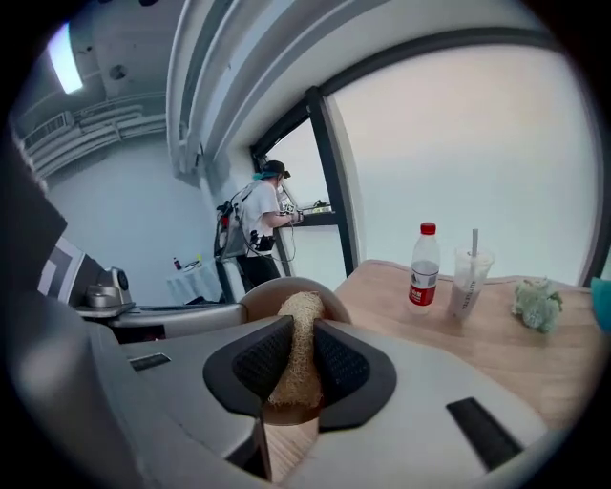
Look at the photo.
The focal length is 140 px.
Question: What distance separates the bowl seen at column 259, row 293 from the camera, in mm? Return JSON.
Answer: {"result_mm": 129}

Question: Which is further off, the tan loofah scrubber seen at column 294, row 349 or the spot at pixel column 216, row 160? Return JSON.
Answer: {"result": "spot at pixel column 216, row 160"}

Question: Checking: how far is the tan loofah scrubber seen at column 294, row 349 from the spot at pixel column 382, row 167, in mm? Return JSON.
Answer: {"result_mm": 899}

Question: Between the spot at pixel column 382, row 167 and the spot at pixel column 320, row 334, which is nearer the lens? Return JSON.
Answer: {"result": "spot at pixel column 320, row 334"}

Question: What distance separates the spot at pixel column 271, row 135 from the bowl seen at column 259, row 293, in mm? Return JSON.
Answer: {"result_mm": 1404}

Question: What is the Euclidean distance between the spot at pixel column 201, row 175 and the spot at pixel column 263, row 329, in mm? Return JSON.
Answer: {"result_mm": 2116}

